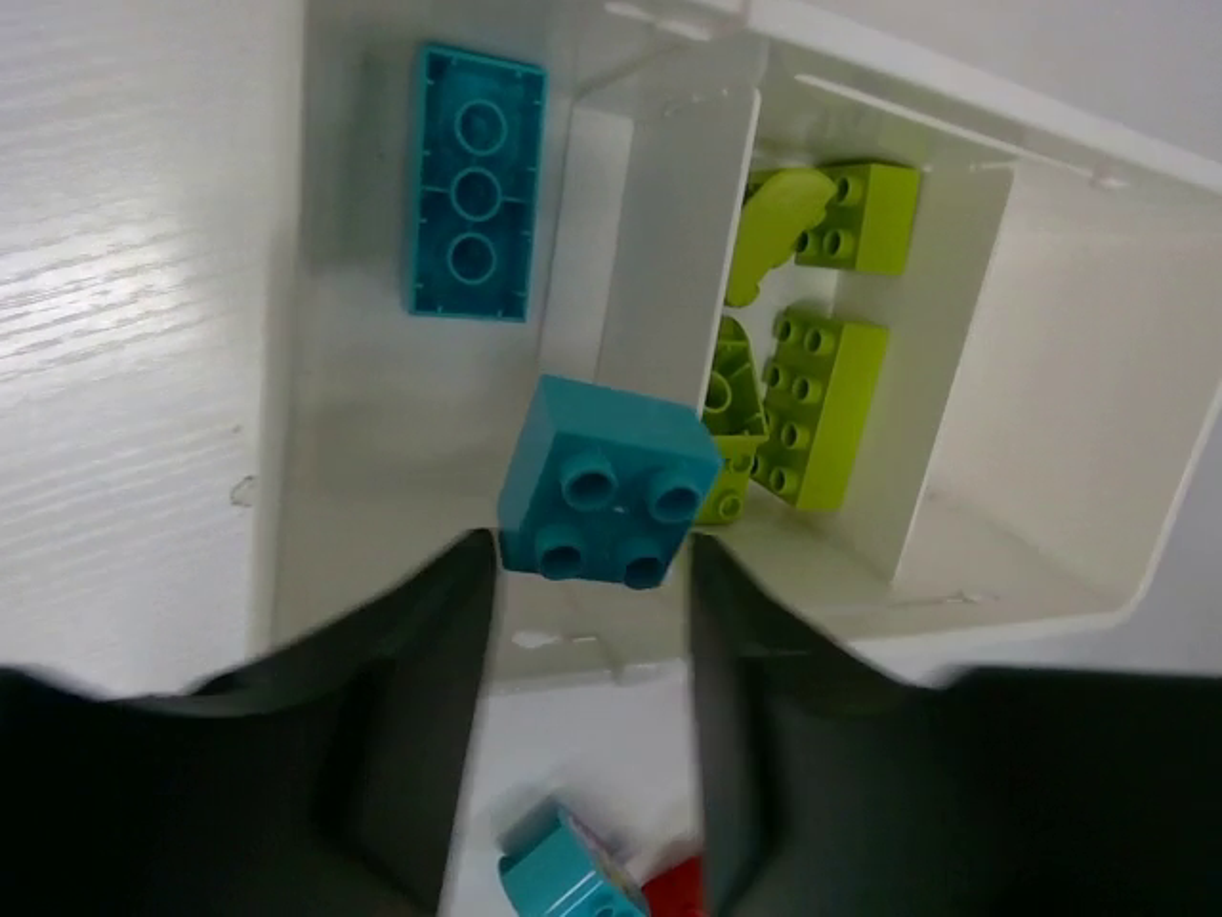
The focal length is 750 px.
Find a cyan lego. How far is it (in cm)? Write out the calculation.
Position in the image: (613, 469)
Edges: (510, 467), (698, 509)
Size in the image = √((698 − 510)² + (509 − 467)²) = 193 px
Actual size ≈ 3.4 cm
Distance from the camera = focal length × actual size ÷ size in the image = 750 × 3.4 ÷ 193 = 13.2 cm
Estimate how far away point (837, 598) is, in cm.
22.6
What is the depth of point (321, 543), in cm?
22.7
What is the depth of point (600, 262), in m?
0.23
